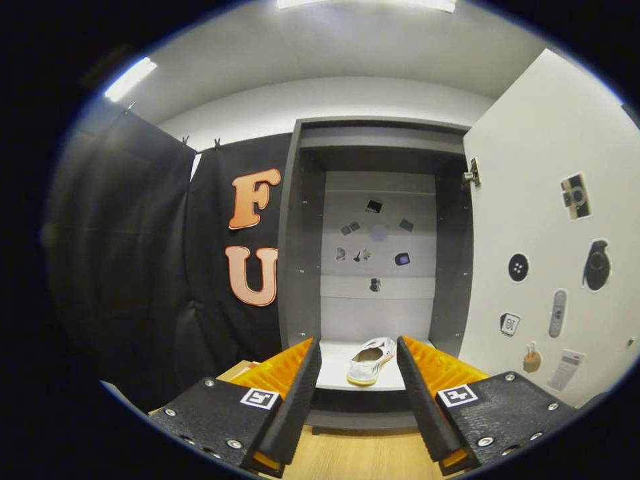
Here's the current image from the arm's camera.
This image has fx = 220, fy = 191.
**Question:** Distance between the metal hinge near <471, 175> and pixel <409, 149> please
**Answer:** 13.1 centimeters.

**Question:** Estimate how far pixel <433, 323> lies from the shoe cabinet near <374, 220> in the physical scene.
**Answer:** 40.5 centimeters.

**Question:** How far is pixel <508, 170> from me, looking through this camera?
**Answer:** 20.2 centimeters.

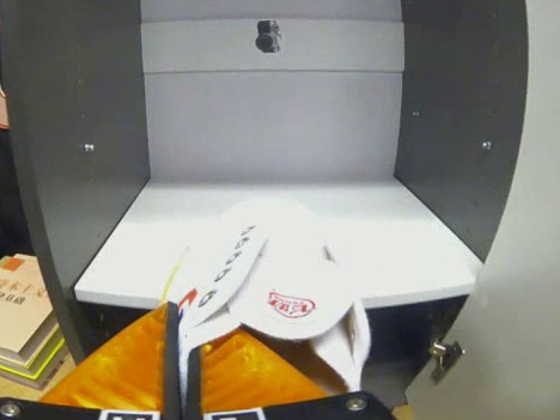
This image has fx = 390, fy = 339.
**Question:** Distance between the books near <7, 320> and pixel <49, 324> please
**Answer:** 6.1 centimeters.

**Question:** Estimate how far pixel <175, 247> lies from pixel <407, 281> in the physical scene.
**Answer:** 19.8 centimeters.

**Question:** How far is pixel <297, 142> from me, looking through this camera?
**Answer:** 51.2 centimeters.

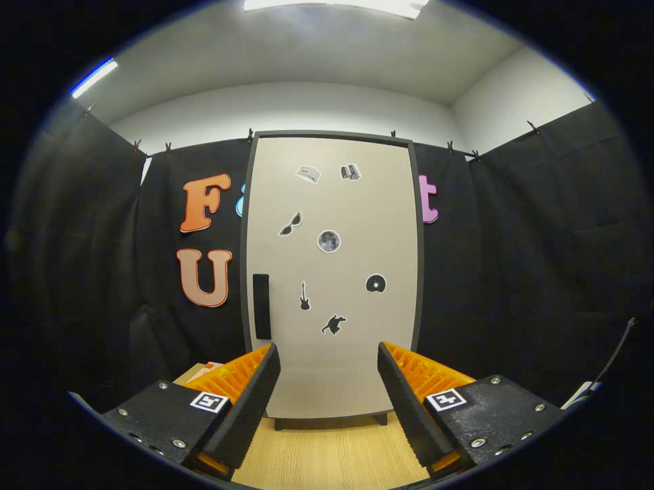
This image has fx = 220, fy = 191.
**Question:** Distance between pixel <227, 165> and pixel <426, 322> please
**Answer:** 143.9 centimeters.

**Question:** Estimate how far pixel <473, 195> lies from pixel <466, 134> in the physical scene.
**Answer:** 92.5 centimeters.

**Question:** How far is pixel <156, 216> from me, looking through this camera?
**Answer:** 94.6 centimeters.

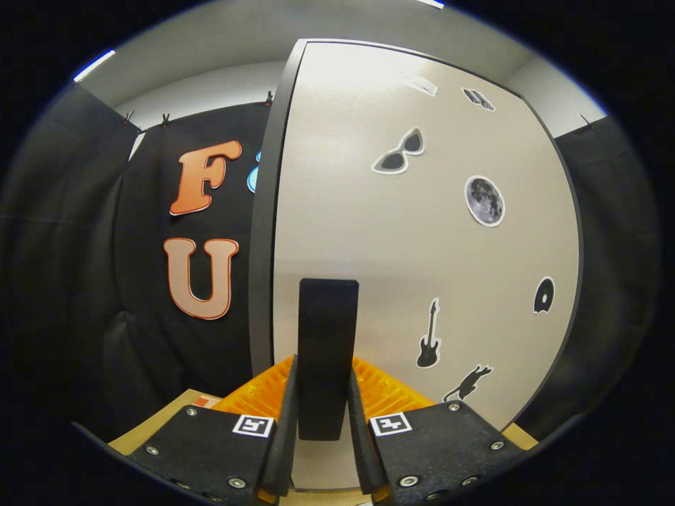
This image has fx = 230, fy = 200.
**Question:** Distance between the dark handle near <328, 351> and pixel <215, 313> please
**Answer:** 66.7 centimeters.

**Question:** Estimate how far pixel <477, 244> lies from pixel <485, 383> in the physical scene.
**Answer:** 15.9 centimeters.

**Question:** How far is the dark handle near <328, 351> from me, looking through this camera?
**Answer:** 11.4 centimeters.

